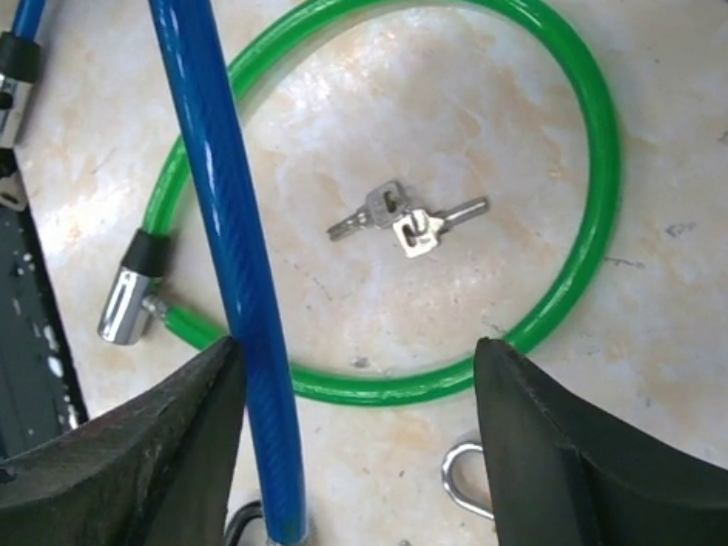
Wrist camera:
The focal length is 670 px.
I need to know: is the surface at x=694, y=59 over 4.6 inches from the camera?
yes
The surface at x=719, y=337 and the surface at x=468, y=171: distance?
4.6 inches
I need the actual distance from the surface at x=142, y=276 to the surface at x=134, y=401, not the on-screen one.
9.3 inches
